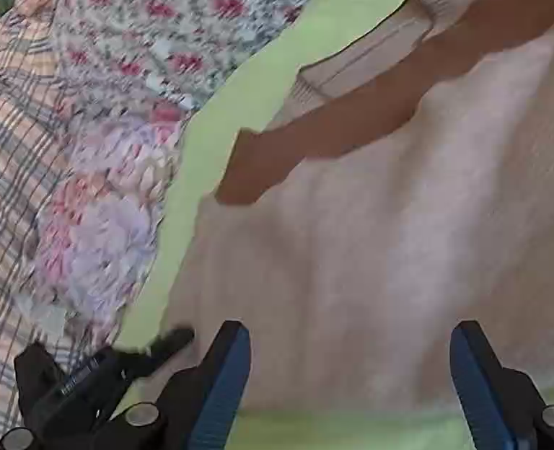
Question: Looking at this photo, is the spot at 433,59 farther from the camera than the spot at 496,404?
[A] No
[B] Yes
Answer: B

Question: Tell me the distance between the camera and the spot at 16,230.
[A] 42.1 centimetres
[B] 72.8 centimetres
Answer: B

Question: How far back from the lens is the spot at 245,29?
[A] 593.6 centimetres
[B] 271.6 centimetres
[C] 56.9 centimetres
[D] 124.3 centimetres
Answer: C

Question: I'd like the distance from the camera to the spot at 390,46.
[A] 35.8 centimetres
[B] 62.6 centimetres
[C] 109.6 centimetres
[D] 20.4 centimetres
Answer: A

Question: What distance separates the spot at 205,115 from the spot at 496,404?
[A] 25.5 centimetres
[B] 41.0 centimetres
[C] 65.8 centimetres
[D] 105.6 centimetres
Answer: C

Question: What is the depth value of the spot at 25,104?
[A] 130.4 centimetres
[B] 42.6 centimetres
[C] 24.4 centimetres
[D] 74.6 centimetres
Answer: D

Question: Determine whether the spot at 205,115 is positioned at a distance of less than 28 centimetres from the camera.
[A] Yes
[B] No
Answer: B

